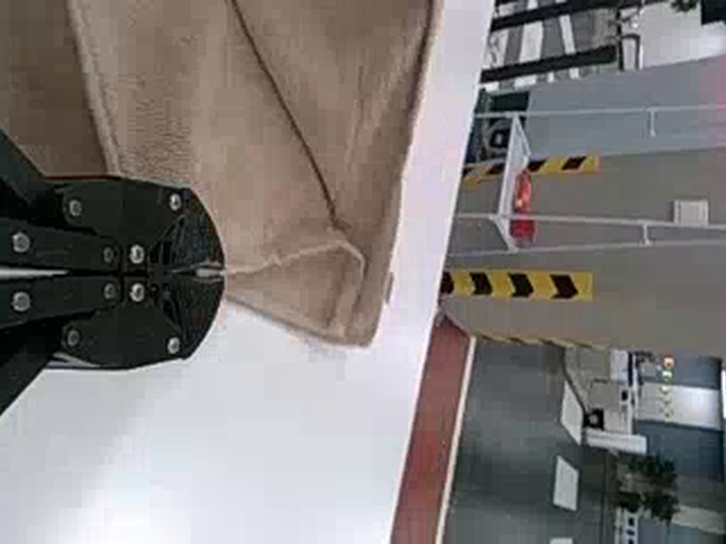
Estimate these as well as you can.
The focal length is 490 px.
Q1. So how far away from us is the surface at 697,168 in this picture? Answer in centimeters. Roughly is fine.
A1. It's about 203 centimeters away.

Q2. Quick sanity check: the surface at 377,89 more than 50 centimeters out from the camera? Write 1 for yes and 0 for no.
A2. 0

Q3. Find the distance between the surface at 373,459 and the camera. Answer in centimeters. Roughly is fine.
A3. Depth: 50 centimeters.

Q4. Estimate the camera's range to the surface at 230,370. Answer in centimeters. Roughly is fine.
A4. 34 centimeters, roughly.

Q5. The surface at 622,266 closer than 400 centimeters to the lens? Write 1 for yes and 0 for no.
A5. 1

